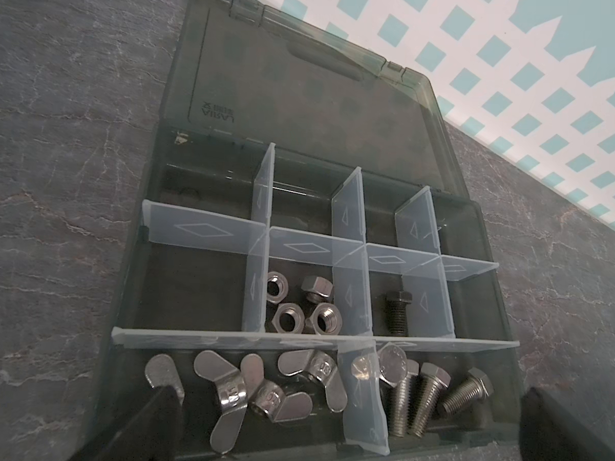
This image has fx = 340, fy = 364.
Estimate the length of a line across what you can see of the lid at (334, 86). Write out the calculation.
Actual size: about 30.4 cm
Edges: (178, 49), (439, 112)
Size in the image = sqrt((439 - 178)^2 + (112 - 49)^2) = 268 px
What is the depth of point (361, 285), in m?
0.246
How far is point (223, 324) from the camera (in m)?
0.238
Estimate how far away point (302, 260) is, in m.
0.278
